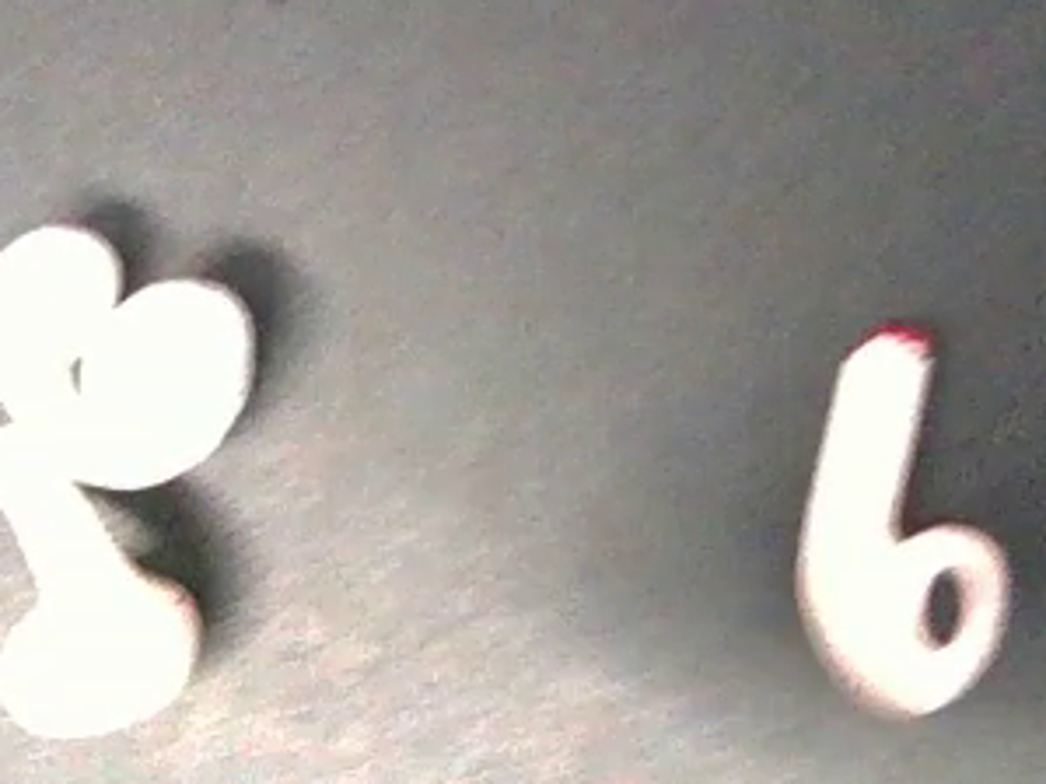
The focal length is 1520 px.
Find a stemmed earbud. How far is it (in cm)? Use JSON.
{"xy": [124, 372], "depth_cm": 14.6}
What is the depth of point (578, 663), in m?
0.14
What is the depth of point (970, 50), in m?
0.14
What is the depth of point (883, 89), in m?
0.14
